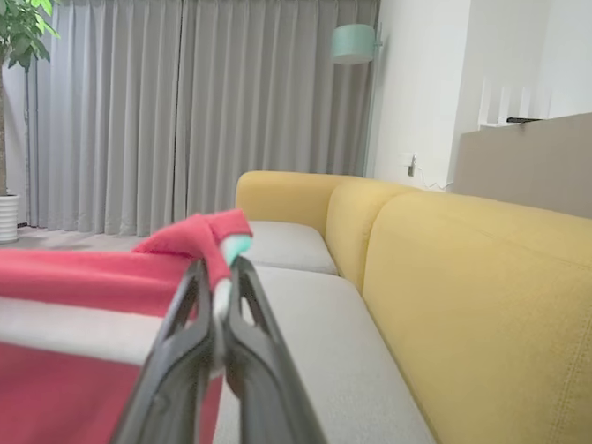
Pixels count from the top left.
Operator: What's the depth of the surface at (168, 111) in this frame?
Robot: 356.3 centimetres.
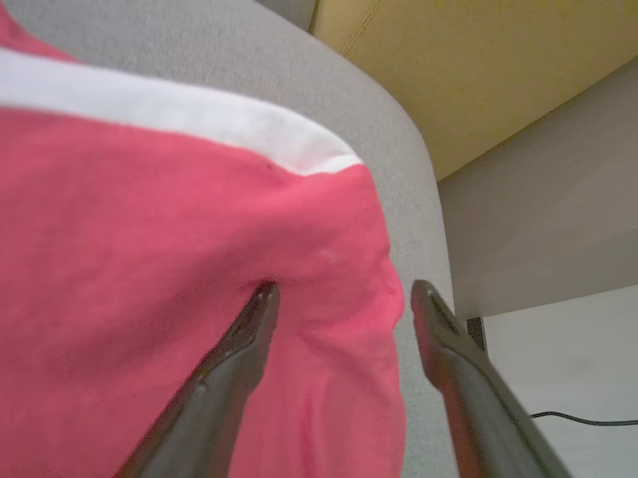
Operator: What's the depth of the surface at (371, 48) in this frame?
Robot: 38.1 centimetres.
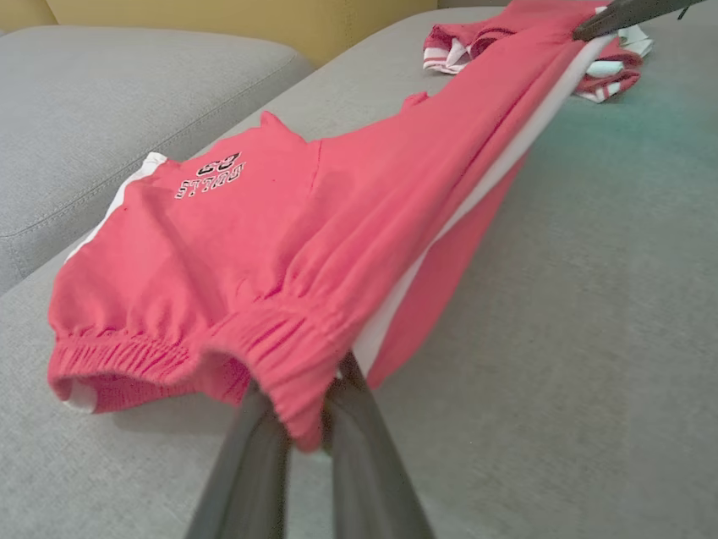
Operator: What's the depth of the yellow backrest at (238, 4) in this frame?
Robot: 73.9 centimetres.
